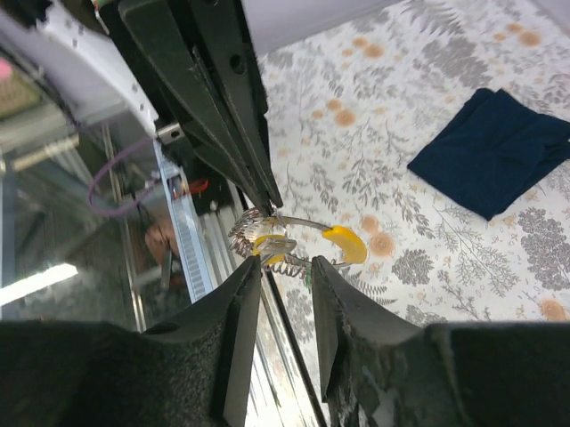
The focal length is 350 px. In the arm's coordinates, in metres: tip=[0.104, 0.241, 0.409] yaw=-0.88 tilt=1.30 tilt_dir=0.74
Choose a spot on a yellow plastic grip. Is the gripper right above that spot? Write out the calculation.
Yellow plastic grip: pixel (339, 235)
Where the gripper would land: (333, 340)
Error right in the image ≈ 0.023 m
Error up in the image ≈ 0.037 m
Image right, in the arm's axes = (cos(yaw), sin(yaw)) = (cos(-0.88), sin(-0.88)) = (0.637, -0.771)
Image up, in the arm's axes = (-sin(yaw), cos(yaw)) = (0.771, 0.637)
Move = error right × image right + error up × image up = 0.023 × (0.637, -0.771) + 0.037 × (0.771, 0.637) = (0.043, 0.006) m
Goal = tip + move = (0.104, 0.241) + (0.043, 0.006) = (0.147, 0.247) m
Distance to move = √(0.043² + 0.006²) = 0.043 m
Lined up (within 0.02 m)? 0.043 ≥ 0.02, so no
